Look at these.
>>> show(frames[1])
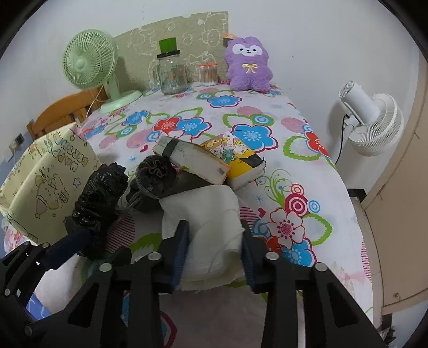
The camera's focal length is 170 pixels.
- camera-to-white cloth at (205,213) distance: 0.118m.
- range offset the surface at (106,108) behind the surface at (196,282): 0.348m.
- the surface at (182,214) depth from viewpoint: 0.126m.
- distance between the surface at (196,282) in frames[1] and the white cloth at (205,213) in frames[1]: 0.050m.
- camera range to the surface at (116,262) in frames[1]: 0.090m.
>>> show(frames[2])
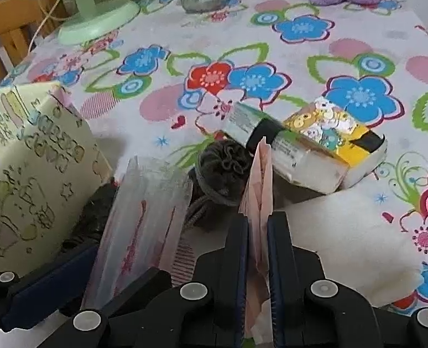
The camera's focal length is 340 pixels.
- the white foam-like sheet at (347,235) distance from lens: 0.169m.
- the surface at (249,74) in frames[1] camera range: 0.379m.
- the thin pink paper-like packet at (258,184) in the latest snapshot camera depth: 0.152m.
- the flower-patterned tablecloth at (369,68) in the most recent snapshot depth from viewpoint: 0.328m.
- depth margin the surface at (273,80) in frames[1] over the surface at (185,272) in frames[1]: 0.406m.
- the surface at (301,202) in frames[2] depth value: 0.204m.
